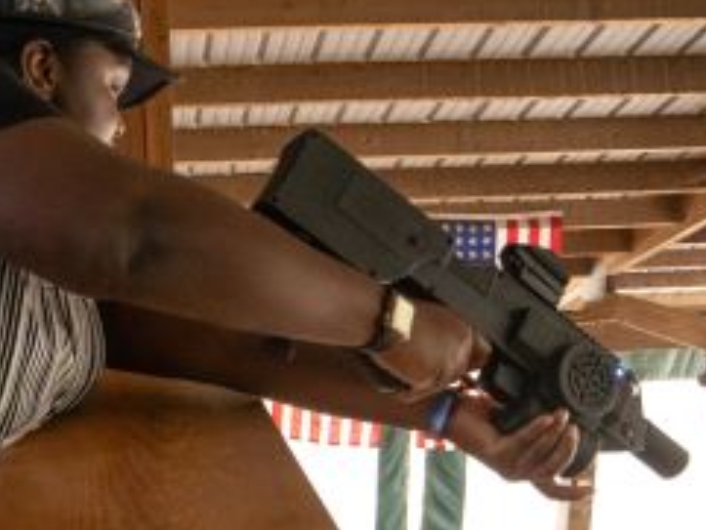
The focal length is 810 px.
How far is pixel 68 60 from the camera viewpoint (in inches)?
47.5

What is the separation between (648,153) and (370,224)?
7.43 m

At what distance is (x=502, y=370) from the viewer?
1659 mm

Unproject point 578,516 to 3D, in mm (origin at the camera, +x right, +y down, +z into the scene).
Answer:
(2209, 2612, 8855)

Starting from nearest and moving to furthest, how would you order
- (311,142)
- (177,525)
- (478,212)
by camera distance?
(177,525), (311,142), (478,212)

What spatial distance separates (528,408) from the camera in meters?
1.67

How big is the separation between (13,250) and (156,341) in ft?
2.17

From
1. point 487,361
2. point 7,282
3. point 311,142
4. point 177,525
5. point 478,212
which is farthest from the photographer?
point 478,212

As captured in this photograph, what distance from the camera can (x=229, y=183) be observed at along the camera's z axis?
305 inches

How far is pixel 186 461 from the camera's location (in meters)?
0.92

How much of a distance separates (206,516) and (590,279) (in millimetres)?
10201

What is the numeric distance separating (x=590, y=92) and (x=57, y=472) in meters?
6.42

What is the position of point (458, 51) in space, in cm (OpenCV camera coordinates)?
(66, -149, 648)

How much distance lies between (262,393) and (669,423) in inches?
352

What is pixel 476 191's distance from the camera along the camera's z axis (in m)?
8.48

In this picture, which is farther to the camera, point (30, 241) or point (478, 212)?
point (478, 212)

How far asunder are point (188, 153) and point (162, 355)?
18.5 ft

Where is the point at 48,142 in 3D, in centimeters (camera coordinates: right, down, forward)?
(-30, -12, 77)

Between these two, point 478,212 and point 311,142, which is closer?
point 311,142

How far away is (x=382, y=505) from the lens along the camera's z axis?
8.67 m

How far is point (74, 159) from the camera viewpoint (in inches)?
30.6

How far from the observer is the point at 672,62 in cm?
708

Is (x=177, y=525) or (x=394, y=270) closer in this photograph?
(x=177, y=525)
